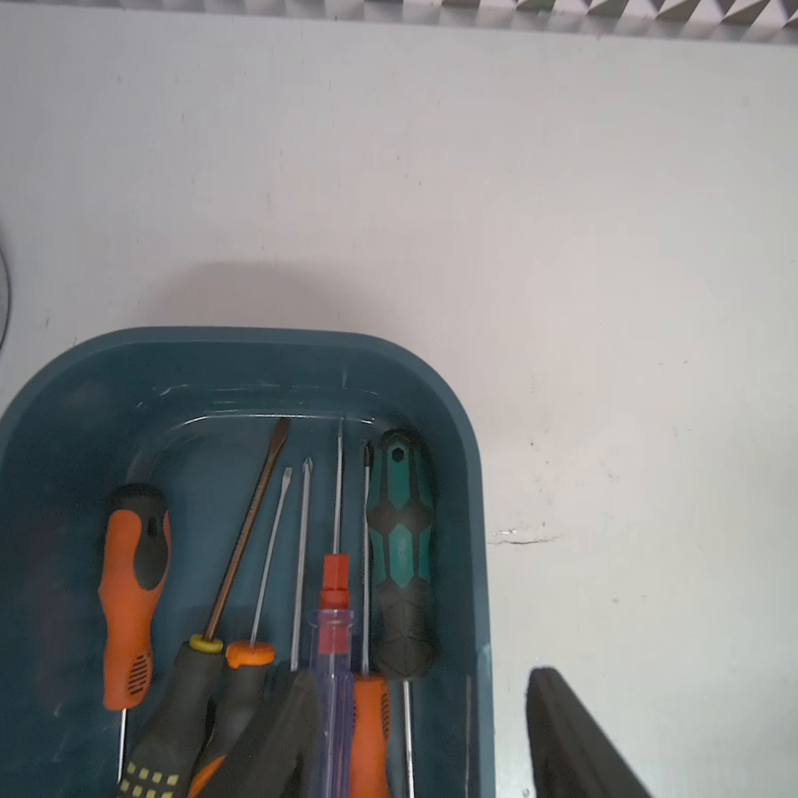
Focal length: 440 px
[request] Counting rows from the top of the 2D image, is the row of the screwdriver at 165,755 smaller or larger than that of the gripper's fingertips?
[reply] Larger
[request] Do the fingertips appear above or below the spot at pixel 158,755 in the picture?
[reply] Above
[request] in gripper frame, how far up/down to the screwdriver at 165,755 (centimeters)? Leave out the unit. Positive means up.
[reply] -9.8
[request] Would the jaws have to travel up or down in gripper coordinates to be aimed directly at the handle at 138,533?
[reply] down
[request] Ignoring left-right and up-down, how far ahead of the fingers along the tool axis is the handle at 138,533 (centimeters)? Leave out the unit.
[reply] 8.4
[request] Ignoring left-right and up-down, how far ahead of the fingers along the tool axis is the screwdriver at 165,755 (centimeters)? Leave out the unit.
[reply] 3.8
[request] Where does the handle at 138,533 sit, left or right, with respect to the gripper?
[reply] left
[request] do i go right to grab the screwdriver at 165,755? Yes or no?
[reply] No
